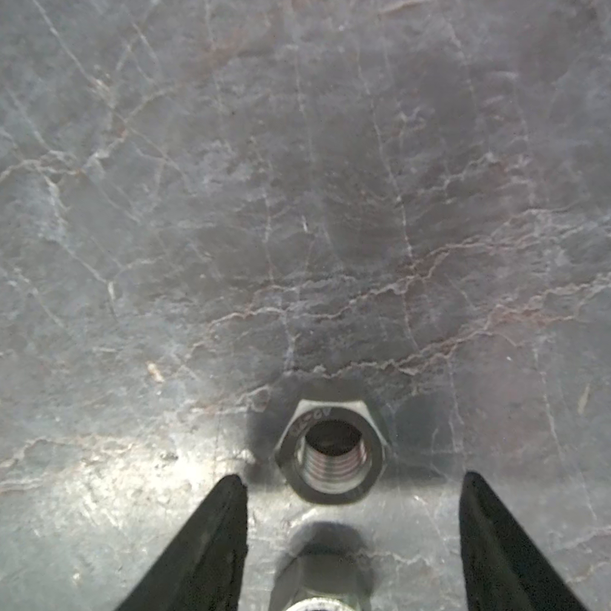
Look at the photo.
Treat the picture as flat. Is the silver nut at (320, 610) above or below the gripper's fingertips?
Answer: The silver nut at (320, 610) appears below the gripper's fingertips in the picture.
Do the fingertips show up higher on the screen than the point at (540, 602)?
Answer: Yes.
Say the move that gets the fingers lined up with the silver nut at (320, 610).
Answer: Shift 0.7 cm left and 3.7 cm down.
